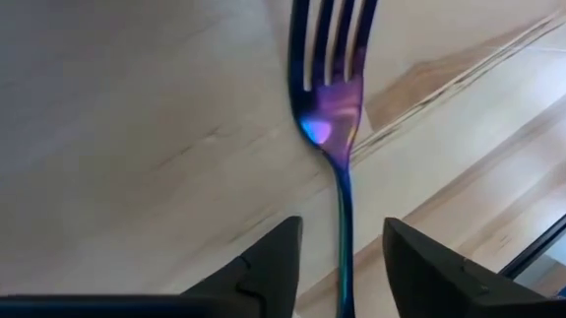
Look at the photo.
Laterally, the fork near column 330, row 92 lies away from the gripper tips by 0.6 cm left.
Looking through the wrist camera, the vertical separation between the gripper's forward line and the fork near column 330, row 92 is 4.7 cm up.
